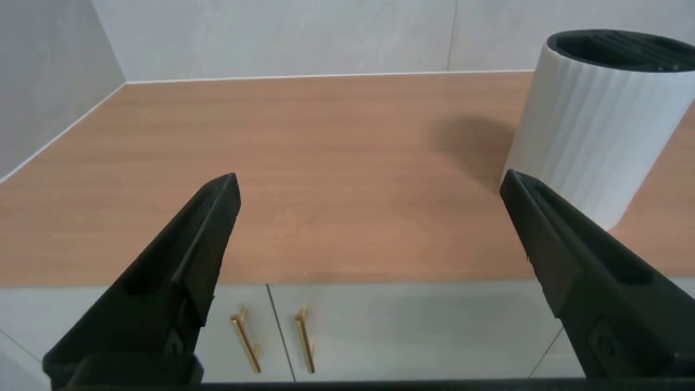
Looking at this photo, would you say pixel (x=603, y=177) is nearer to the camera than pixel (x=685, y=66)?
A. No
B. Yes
A
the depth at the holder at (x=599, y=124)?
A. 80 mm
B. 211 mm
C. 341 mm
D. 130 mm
C
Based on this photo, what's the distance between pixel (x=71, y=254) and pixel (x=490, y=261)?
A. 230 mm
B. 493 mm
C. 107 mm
B
